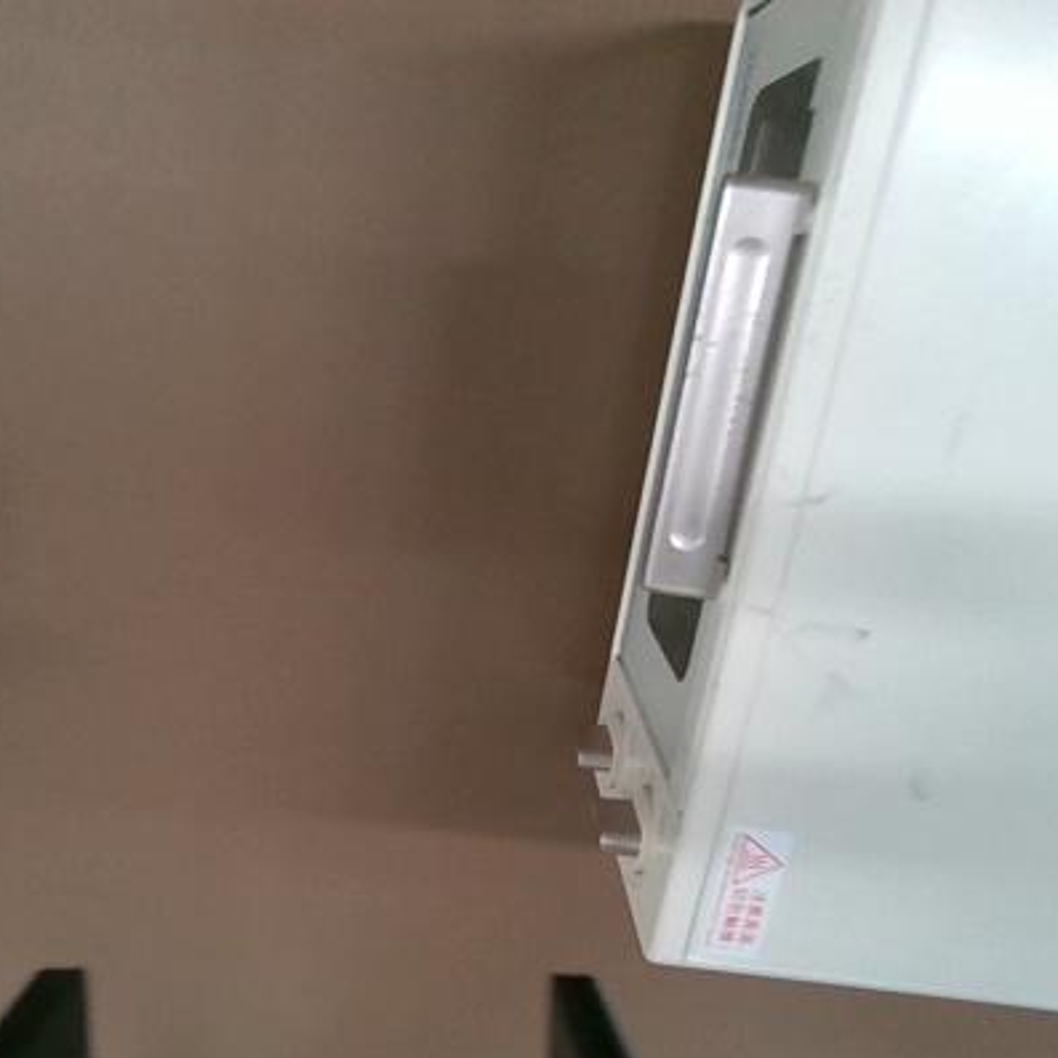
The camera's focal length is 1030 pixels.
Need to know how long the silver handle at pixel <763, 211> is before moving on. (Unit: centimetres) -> around 13.2 centimetres
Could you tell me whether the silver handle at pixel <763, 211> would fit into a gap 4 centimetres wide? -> yes
